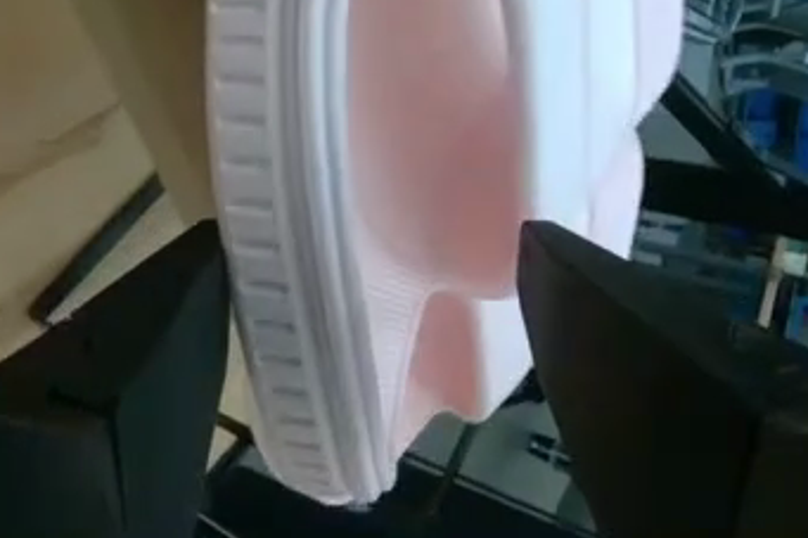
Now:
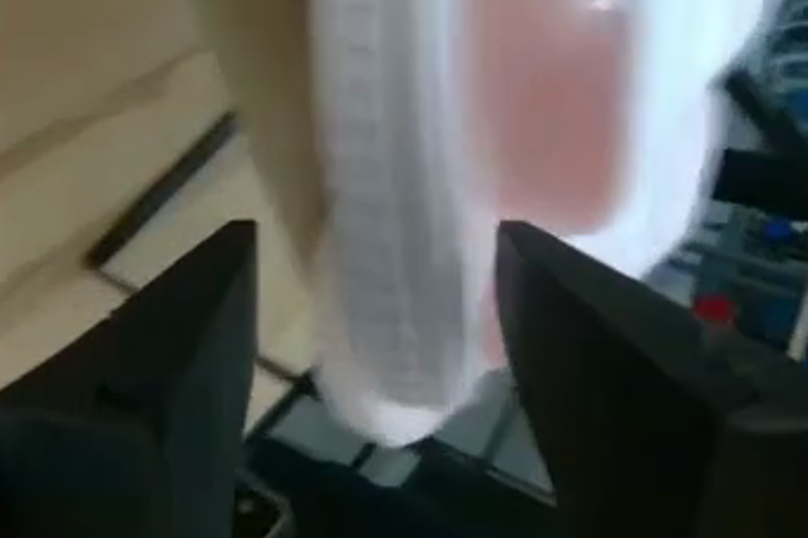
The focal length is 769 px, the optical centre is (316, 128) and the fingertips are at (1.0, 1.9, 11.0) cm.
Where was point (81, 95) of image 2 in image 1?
[15, 148]
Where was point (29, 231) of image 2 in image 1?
out of view
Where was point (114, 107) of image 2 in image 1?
[46, 160]
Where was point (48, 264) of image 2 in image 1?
out of view
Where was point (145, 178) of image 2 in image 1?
[87, 229]
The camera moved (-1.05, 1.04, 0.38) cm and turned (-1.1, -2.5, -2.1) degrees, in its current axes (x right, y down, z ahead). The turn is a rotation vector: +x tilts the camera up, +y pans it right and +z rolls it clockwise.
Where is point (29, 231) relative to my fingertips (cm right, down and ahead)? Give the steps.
Match in image 1: out of view, so can't triangulate
Depth by eye ≈ 29.7 cm
Right of the camera = (x - centre x) · depth / focal length = (29 - 316) · 29.7 / 769 = -11.1 cm
Down from the camera = (y - centre y) · depth / focal length = (231 - 128) · 29.7 / 769 = 4.0 cm
Offset = (right, down, depth) - fingertips = (-11.1, 4.0, 29.7) - (1.0, 1.9, 11.0) = (-12.1, 2.1, 18.7) cm
Between the fingers? no
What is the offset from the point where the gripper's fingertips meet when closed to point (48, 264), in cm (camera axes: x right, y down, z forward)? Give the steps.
Match in image 1: out of view, so can't triangulate
Depth by eye ≈ 30.8 cm
Right of the camera = (x - centre x) · depth / focal length = (48 - 316) · 30.8 / 769 = -10.7 cm
Down from the camera = (y - centre y) · depth / focal length = (264 - 128) · 30.8 / 769 = 5.4 cm
Offset = (right, down, depth) - fingertips = (-10.7, 5.4, 30.8) - (1.0, 1.9, 11.0) = (-11.7, 3.5, 19.8) cm
Between the fingers? no
